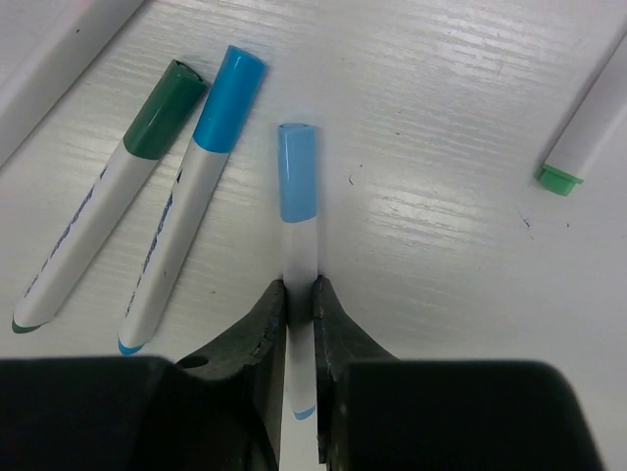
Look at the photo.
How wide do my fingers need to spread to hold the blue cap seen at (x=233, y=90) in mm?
~13 millimetres.
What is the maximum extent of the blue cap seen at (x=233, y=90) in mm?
~31 millimetres.
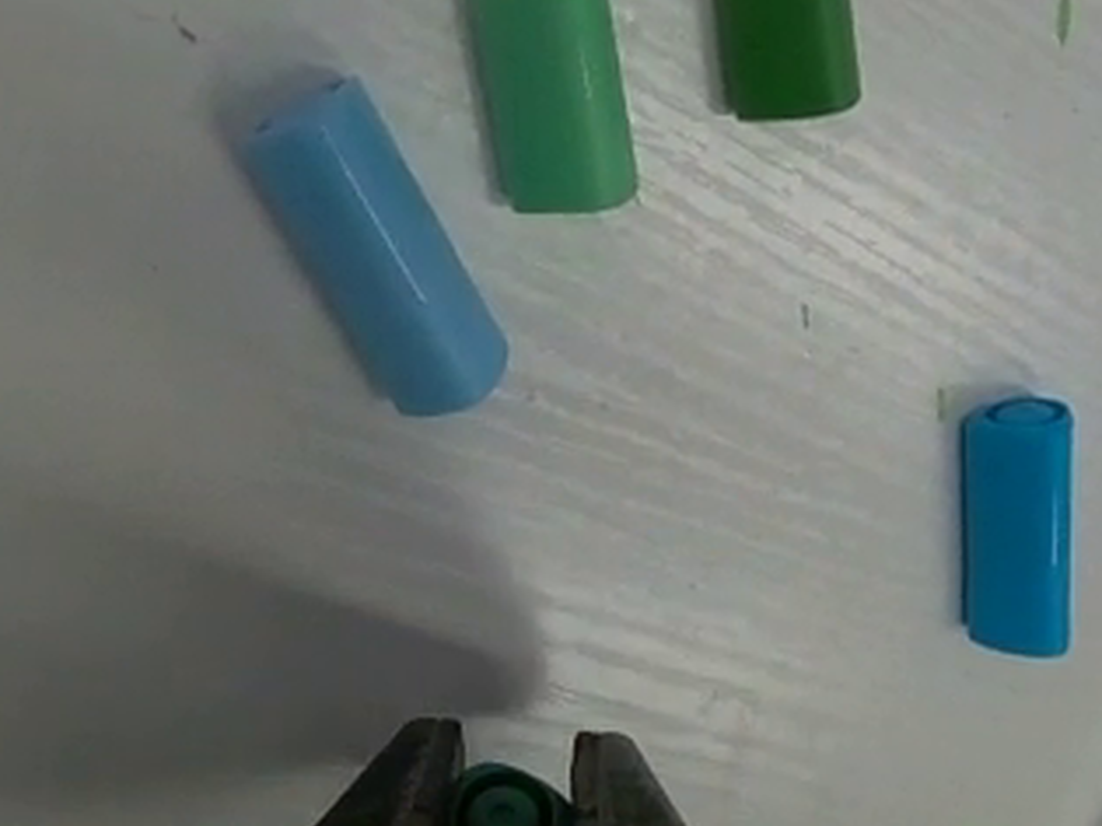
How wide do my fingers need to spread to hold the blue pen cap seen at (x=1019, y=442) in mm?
~12 millimetres.
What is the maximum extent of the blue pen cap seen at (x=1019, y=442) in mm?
~32 millimetres.
